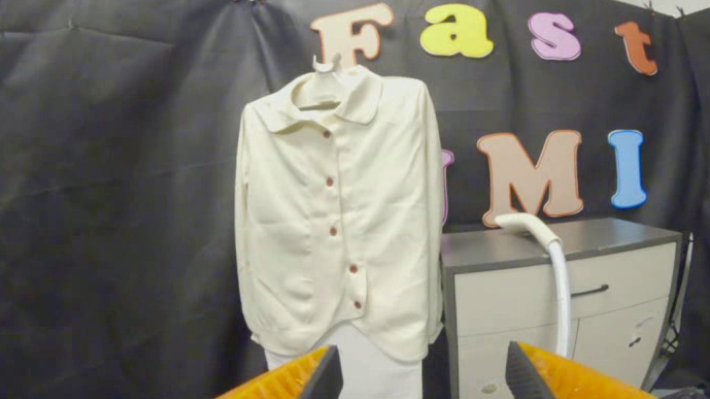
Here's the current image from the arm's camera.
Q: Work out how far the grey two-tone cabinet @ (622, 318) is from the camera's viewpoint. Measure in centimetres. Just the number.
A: 50.0
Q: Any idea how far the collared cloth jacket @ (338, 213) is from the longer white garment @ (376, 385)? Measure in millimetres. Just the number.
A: 401
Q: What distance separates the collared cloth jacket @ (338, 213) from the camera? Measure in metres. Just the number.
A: 0.628
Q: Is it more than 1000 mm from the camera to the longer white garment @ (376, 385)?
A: No
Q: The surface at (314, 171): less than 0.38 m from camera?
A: No
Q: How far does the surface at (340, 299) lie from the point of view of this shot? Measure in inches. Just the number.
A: 24.1
